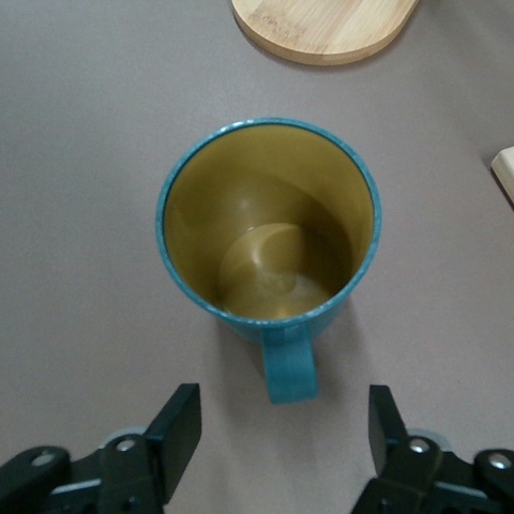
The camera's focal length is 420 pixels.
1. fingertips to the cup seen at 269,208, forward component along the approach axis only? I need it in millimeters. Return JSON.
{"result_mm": 74}
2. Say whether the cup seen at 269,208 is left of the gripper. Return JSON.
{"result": true}
